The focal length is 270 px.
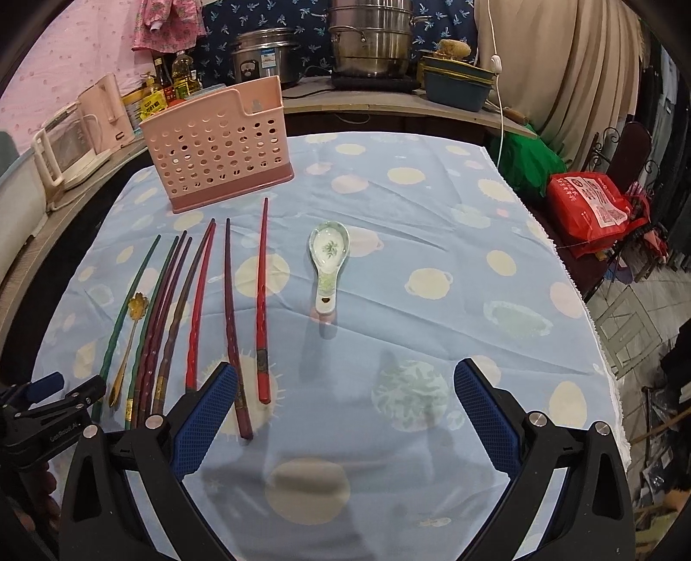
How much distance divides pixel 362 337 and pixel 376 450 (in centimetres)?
8.1

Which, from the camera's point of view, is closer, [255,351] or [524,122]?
[255,351]

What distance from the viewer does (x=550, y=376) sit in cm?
16.0

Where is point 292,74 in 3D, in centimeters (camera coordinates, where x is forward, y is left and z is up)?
(71.9, 19.8, 78.0)

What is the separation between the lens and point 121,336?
7.48 inches

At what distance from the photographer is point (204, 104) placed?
0.711ft

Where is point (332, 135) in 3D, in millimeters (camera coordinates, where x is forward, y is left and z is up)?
(443, 28, 290)

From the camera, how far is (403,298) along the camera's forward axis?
21.2 centimetres

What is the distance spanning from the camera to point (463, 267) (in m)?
0.231

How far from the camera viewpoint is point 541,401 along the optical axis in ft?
0.489

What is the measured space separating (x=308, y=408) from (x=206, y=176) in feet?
0.994

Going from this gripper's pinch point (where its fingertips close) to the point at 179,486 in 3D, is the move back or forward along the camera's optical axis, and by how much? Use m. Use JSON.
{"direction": "back", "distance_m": 0.089}

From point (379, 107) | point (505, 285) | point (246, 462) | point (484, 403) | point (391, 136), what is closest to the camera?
point (484, 403)

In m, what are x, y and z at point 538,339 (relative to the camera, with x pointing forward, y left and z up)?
(0.181, -0.161, -0.042)

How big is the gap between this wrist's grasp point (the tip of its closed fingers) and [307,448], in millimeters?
68

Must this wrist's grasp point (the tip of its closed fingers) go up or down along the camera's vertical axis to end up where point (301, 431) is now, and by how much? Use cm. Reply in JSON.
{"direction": "down", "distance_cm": 5.3}

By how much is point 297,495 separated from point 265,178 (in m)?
0.348

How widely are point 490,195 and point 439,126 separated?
1.621 feet

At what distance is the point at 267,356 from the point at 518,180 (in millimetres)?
918

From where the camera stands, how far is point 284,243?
256 millimetres

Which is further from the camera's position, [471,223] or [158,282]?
[471,223]

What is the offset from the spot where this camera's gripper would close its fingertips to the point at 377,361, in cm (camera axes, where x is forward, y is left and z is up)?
(5.1, -1.9, -1.3)

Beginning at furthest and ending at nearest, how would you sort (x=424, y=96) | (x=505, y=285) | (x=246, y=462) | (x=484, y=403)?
(x=424, y=96), (x=505, y=285), (x=246, y=462), (x=484, y=403)

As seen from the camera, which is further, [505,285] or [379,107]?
[379,107]

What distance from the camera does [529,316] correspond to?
0.644ft

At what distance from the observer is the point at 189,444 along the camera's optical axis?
0.063 metres

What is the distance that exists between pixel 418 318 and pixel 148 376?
22.5cm
